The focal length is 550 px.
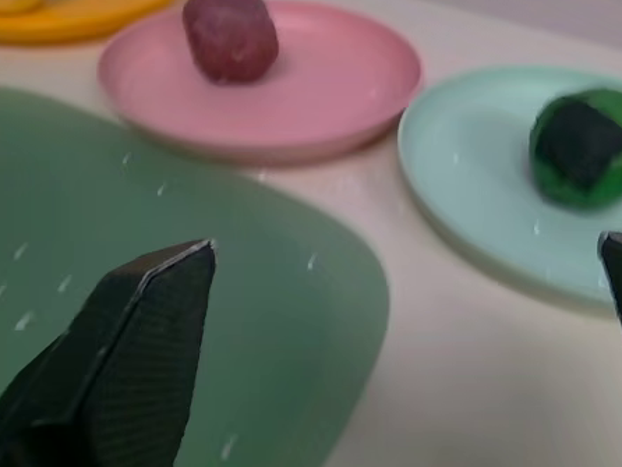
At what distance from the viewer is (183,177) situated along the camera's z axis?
0.921 ft

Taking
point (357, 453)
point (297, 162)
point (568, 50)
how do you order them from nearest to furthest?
point (357, 453)
point (297, 162)
point (568, 50)

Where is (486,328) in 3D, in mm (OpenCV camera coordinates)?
(68, 37, 210)

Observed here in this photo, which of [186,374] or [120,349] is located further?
[186,374]

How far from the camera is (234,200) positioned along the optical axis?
10.56 inches

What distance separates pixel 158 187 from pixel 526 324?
181 mm

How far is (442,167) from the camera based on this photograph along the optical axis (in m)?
0.27

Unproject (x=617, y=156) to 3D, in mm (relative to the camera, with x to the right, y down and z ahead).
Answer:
(141, -35, 242)

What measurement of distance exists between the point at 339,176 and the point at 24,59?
24.7 centimetres

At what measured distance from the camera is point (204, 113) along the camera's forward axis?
322 mm

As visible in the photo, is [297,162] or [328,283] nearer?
[328,283]

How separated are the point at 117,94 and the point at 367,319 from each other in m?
0.21

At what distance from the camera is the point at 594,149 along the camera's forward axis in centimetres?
24.3

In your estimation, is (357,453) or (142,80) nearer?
(357,453)

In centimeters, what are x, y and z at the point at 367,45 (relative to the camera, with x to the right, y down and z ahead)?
(3.9, -13.1, 37.5)

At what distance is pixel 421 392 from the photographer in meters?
0.19

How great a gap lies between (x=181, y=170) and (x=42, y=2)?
26.7 centimetres

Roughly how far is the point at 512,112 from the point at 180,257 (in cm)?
28.0

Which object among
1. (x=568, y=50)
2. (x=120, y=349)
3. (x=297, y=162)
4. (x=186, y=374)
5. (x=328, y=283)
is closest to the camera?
(x=120, y=349)

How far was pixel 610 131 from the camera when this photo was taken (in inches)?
9.54

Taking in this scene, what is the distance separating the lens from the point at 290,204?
0.27m

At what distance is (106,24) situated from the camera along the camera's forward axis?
15.83 inches

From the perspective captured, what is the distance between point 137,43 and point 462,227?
252 millimetres
